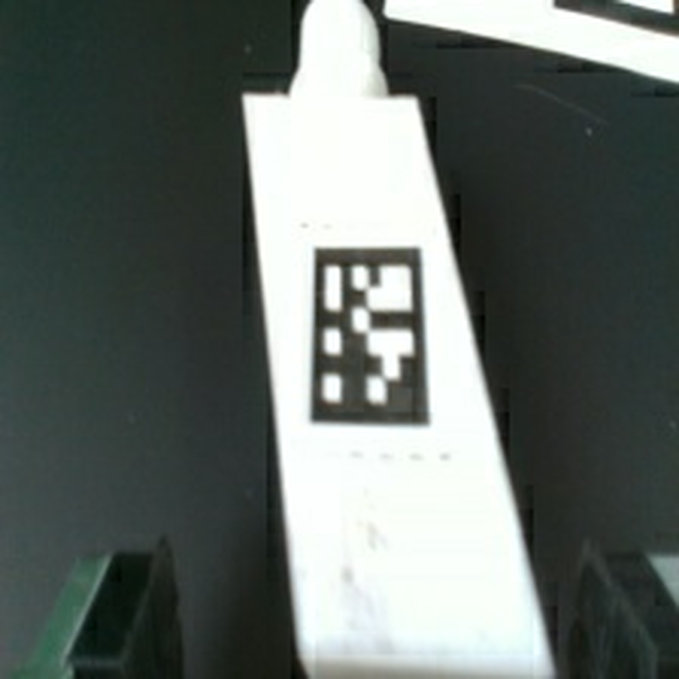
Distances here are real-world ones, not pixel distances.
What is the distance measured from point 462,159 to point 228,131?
69 millimetres

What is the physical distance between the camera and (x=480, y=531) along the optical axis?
7.1 cm

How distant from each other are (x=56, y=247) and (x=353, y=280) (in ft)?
0.315

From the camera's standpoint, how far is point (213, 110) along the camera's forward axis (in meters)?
0.147

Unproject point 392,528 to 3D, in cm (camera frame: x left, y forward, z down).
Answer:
(-0.7, 7.2, 1.6)

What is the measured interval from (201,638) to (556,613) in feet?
0.246

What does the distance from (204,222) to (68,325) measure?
38 mm

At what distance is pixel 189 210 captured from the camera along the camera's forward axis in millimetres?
136

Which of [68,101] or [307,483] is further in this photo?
[68,101]

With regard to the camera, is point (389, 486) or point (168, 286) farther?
point (168, 286)

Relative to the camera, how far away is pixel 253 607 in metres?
0.104

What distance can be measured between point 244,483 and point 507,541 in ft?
0.207

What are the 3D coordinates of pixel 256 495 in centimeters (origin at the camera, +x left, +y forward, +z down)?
(2.0, 11.1, 2.1)

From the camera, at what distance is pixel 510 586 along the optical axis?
0.225ft

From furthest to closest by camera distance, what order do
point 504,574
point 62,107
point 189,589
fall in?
point 62,107, point 189,589, point 504,574

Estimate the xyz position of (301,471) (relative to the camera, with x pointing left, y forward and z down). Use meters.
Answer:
(0.007, 0.075, 0.012)

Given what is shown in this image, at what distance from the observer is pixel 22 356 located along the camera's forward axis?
0.409 ft

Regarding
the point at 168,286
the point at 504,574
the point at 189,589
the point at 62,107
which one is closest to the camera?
the point at 504,574

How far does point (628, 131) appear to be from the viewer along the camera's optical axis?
13.8 centimetres

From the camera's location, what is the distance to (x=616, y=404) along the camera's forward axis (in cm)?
11.3

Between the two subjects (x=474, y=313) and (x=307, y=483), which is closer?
(x=307, y=483)

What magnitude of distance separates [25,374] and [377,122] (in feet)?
0.318

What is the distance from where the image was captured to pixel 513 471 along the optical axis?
11.0cm
